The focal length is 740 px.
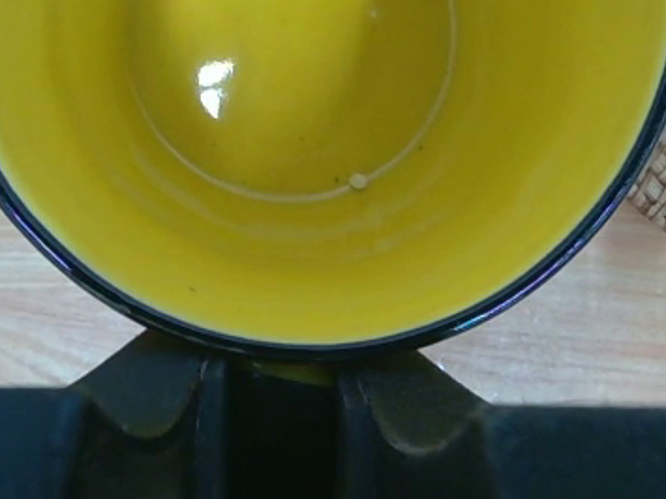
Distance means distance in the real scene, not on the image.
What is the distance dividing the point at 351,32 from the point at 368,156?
2.3 centimetres

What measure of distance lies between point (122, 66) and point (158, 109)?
1.0 centimetres

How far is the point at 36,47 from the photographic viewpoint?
100mm

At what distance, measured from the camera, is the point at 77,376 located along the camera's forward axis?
18.0 centimetres

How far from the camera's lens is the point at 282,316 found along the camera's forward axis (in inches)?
3.83

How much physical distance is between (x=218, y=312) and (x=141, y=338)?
0.043 feet

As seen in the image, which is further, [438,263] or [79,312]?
[79,312]

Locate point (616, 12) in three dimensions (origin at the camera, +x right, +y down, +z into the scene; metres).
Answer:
(0.037, -0.031, 0.094)

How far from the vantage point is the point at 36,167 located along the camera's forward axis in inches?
3.59

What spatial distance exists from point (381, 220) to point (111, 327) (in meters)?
0.090

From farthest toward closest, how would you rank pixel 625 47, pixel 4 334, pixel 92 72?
pixel 4 334, pixel 92 72, pixel 625 47

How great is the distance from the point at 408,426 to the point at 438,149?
0.066 meters

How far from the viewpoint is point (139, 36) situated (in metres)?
0.126

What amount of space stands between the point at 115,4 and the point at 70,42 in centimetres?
1.6

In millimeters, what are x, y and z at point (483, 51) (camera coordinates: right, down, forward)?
(25, -33, 123)

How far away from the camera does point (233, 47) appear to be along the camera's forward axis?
131 millimetres

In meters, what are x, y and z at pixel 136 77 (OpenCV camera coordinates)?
(-0.035, -0.031, 0.127)

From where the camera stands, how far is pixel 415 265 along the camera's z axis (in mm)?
106

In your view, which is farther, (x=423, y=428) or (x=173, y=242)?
(x=173, y=242)

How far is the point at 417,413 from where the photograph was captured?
0.254ft

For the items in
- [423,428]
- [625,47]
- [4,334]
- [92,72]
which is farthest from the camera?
[4,334]

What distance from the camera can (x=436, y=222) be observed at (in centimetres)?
11.3
